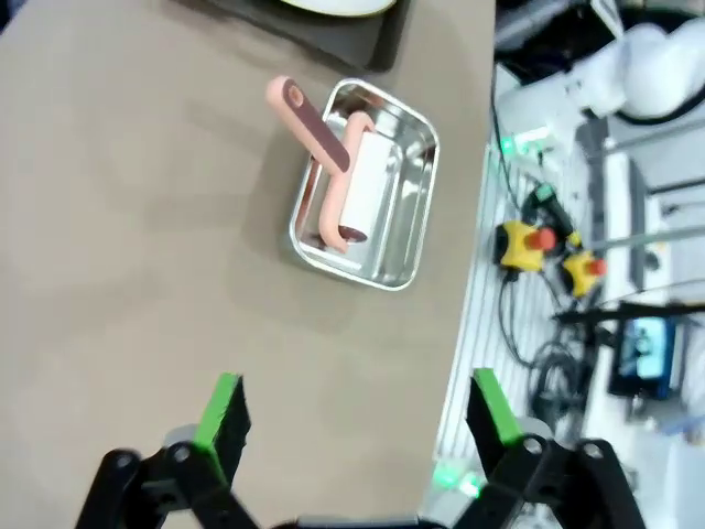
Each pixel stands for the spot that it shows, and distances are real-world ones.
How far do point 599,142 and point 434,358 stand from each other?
0.953 m

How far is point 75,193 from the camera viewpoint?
277 mm

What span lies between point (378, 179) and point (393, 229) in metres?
0.060

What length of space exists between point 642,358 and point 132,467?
1.045m

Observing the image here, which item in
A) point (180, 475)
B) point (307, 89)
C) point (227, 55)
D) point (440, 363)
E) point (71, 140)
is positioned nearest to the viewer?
point (180, 475)

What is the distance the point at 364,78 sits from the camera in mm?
428

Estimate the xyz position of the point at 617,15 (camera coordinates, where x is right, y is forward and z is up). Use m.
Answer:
(1.292, 1.341, 1.235)

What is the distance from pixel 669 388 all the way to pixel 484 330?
555 millimetres

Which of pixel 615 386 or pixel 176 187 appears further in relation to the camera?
pixel 615 386

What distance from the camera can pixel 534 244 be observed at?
65.2 centimetres

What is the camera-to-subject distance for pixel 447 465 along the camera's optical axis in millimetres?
608

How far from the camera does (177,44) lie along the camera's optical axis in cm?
32.7

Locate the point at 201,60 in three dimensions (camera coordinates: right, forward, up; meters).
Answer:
(-0.149, 0.339, 0.208)

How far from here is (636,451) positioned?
922mm

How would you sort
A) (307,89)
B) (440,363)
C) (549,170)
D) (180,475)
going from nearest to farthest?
1. (180,475)
2. (307,89)
3. (440,363)
4. (549,170)

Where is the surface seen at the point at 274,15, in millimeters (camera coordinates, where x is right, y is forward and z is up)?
(-85, 379, 284)

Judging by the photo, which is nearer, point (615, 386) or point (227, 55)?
point (227, 55)

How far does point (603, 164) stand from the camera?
0.937 m

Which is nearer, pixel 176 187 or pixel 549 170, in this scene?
pixel 176 187

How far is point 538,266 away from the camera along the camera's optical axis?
2.244ft

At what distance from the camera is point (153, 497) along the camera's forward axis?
0.086 metres

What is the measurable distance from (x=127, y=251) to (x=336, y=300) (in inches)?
7.83

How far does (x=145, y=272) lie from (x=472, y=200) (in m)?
0.384
